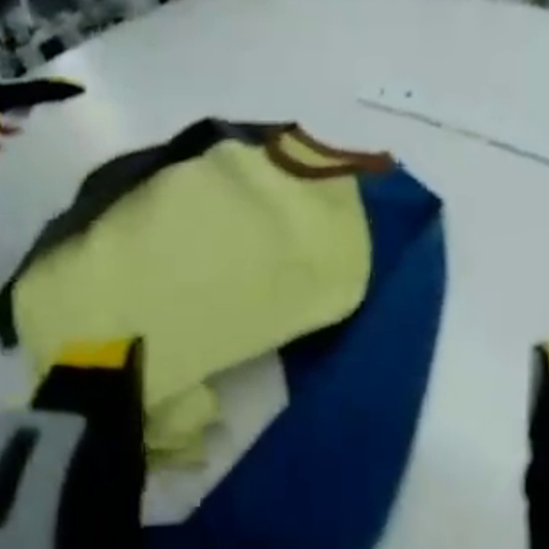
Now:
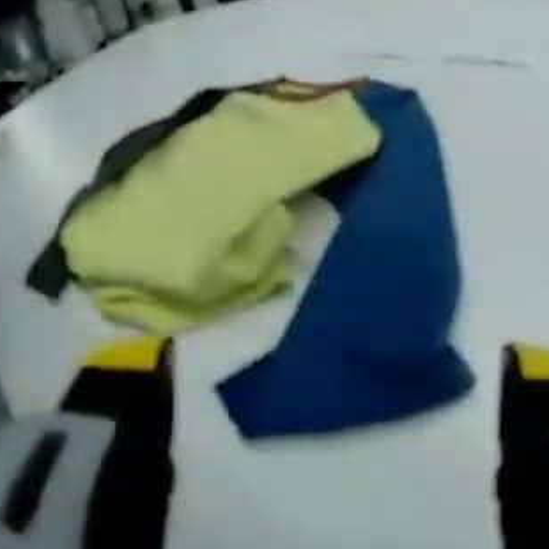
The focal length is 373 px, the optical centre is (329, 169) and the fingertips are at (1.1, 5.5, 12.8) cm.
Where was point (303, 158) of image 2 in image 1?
[276, 284]
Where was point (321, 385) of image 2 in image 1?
out of view
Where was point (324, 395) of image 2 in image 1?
out of view
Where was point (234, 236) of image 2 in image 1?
[161, 397]
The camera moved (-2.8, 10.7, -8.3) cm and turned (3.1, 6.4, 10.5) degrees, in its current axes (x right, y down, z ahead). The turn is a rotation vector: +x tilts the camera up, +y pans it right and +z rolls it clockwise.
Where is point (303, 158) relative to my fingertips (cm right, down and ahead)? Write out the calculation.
Match in image 1: (276, 284)
Lens distortion: small
Without the rotation = (276, 284) rotated by (-3.1, -6.4, -10.5) degrees = (256, 321)
Parallax in y = 321 - 158 = 163 px
Pixels from centre = 321 - 169 = 152 px
Depth = (focal length × move down - pixels from centre × move ahead) / parallax = (373 × 10.7 - 152 × (-8.3)) / 163 = (3991.1 - (-1261.6)) / 163 = 5252.7 / 163 = 32.2 cm
Right of the camera = (x - centre x) × depth / focal length = (303 - 329) × 32.2 / 373 = -2.2 cm
Down from the camera = (y - centre y) × depth / focal length = (158 - 169) × 32.2 / 373 = -0.9 cm
Offset = (right, down, depth) - fingertips = (-2.2, -0.9, 32.2) - (1.1, 5.5, 12.8) = (-3.3, -6.4, 19.4) cm
Is that point where the fingertips would close? no
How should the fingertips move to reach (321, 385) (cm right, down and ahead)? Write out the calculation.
Match in image 1: out of view, so can't triangulate
Estimated depth ≈ 15.1 cm
Right of the camera ≈ -0.4 cm
Down from the camera ≈ 9.9 cm
Offset = (right, down, depth) - fingertips = (-0.4, 9.9, 15.1) - (1.1, 5.5, 12.8) = (-1.5, 4.4, 2.3) cm
Is that point where the fingertips would close? no
